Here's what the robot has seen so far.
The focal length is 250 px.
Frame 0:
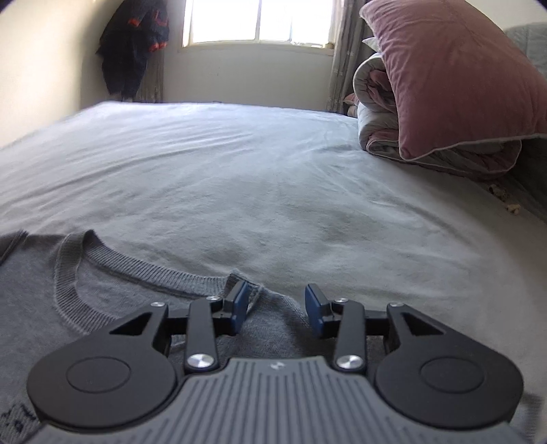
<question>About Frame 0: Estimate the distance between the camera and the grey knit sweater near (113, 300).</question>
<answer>approx. 15.0cm</answer>
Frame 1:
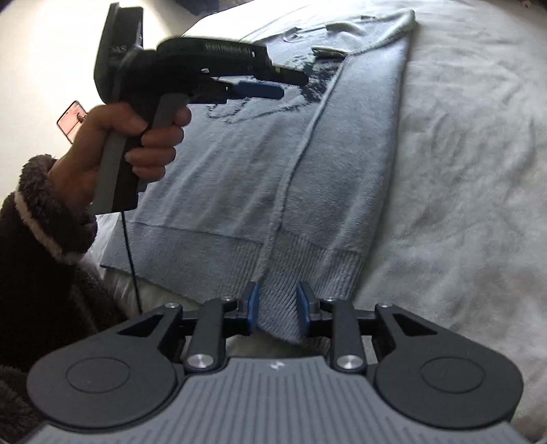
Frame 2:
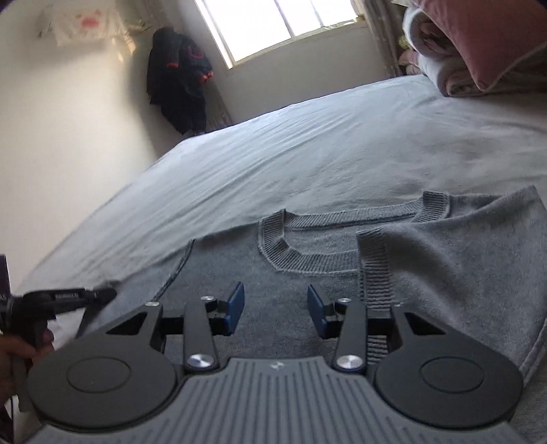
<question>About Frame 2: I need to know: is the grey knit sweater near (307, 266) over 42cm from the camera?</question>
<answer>no</answer>
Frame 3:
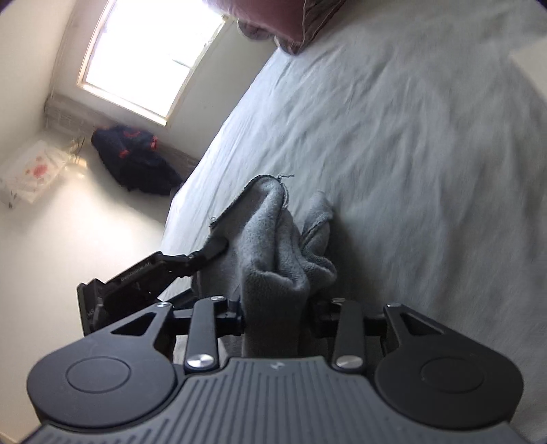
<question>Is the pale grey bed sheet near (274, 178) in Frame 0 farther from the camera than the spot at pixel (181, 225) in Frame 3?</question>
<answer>no</answer>
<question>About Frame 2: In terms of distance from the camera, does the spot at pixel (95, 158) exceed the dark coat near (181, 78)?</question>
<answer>no</answer>
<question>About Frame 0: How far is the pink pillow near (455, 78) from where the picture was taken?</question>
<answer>approx. 29.5cm</answer>
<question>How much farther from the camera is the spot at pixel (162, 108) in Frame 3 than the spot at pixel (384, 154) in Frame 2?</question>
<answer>190.3cm</answer>
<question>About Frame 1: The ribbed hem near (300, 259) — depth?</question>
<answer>approx. 16.3cm</answer>
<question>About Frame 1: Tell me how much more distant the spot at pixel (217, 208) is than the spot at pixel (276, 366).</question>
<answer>approx. 16.5cm</answer>
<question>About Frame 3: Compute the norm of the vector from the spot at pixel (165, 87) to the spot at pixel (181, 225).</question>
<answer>approx. 178.4cm</answer>
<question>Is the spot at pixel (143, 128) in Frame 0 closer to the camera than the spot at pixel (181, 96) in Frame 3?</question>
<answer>yes</answer>
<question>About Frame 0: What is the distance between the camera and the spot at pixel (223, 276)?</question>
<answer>approx. 18.8cm</answer>
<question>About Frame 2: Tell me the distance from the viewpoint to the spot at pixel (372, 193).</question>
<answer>approx. 26.8cm</answer>
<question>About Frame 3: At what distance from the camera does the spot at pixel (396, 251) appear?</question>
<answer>approx. 18.3cm</answer>
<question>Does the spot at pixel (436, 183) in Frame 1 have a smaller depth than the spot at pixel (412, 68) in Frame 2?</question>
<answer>yes</answer>
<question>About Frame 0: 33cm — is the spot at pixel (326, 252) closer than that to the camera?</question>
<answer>yes</answer>
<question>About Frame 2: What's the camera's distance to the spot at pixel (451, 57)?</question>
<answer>approx. 41.4cm</answer>
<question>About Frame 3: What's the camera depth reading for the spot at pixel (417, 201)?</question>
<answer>approx. 18.4cm</answer>
